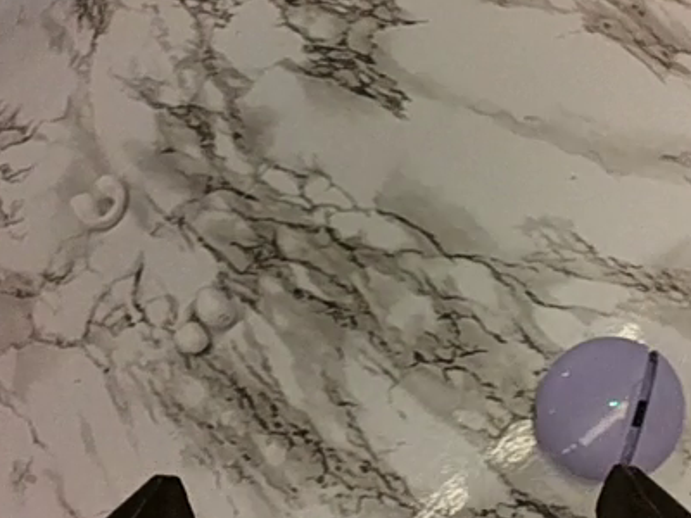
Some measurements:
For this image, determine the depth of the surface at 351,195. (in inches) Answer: 9.7 inches
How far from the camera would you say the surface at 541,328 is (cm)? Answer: 20.7 centimetres
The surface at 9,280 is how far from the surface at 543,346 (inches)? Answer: 9.9 inches
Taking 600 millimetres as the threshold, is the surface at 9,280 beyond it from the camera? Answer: No
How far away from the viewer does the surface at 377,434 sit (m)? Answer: 0.207 metres
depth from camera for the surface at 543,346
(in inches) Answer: 8.0 inches
